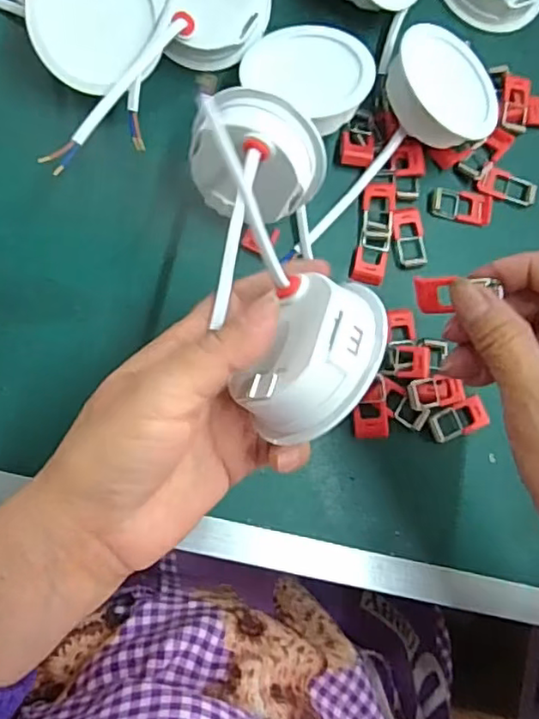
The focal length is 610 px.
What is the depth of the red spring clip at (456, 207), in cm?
36.5
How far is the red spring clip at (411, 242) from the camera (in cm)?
35.9
